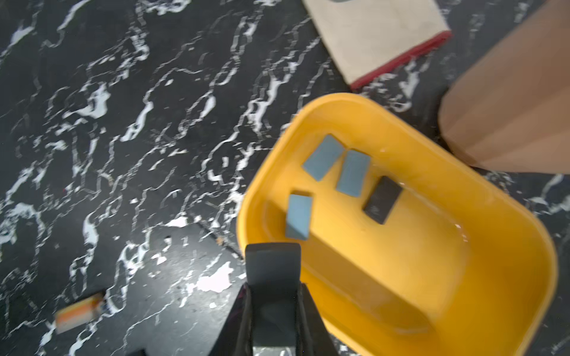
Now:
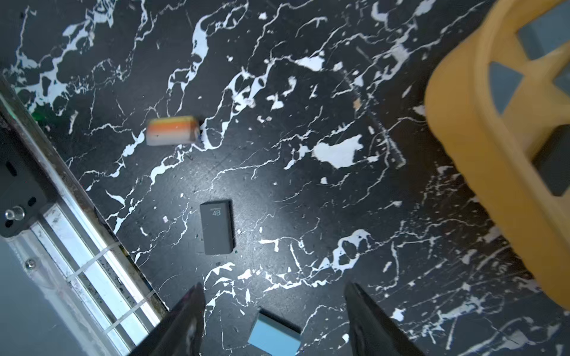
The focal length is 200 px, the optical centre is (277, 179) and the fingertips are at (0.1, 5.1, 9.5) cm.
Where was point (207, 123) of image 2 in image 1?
[109, 292]
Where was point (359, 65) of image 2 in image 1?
[211, 213]
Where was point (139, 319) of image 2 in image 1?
out of view
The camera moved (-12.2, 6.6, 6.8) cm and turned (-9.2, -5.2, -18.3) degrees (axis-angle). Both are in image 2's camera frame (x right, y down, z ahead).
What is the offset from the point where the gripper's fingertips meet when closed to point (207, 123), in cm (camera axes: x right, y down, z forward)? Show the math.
Match in image 1: (109, 292)
Lens distortion: small
Corrected for the turn = (109, 292) rotated by (9.2, 5.2, 18.3) degrees = (127, 200)
Shift in x = 127 - 207 = -80 px
Pixels from centre = 127 - 277 = -150 px
Depth = (focal length · move right - pixels from centre · move ahead) / shift = (200 · (-12.2) - (-150) · 6.8) / (-80) = (-2440 - (-1020)) / (-80) = -1420 / (-80) = 17.8 cm
Right of the camera ≈ -6.2 cm
Down from the camera ≈ -4.7 cm
Offset = (right, down, depth) - fingertips = (-6.2, -4.7, 17.8) - (0.1, 5.1, 9.5) = (-6.3, -9.8, 8.3) cm
Between the fingers? no
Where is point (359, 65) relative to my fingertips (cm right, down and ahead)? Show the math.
Match in image 1: (211, 213)
Lens distortion: small
Corrected for the turn = (211, 213) rotated by (9.2, 5.2, 18.3) degrees = (229, 162)
Shift in x = 229 - 359 = -130 px
Pixels from centre = 229 - 277 = -48 px
Depth = (focal length · move right - pixels from centre · move ahead) / shift = (200 · (-12.2) - (-48) · 6.8) / (-130) = (-2440 - (-326.4)) / (-130) = -2113.6 / (-130) = 16.3 cm
Right of the camera ≈ 6.6 cm
Down from the camera ≈ -8.8 cm
Offset = (right, down, depth) - fingertips = (6.6, -8.8, 16.3) - (0.1, 5.1, 9.5) = (6.5, -13.9, 6.8) cm
Between the fingers? no
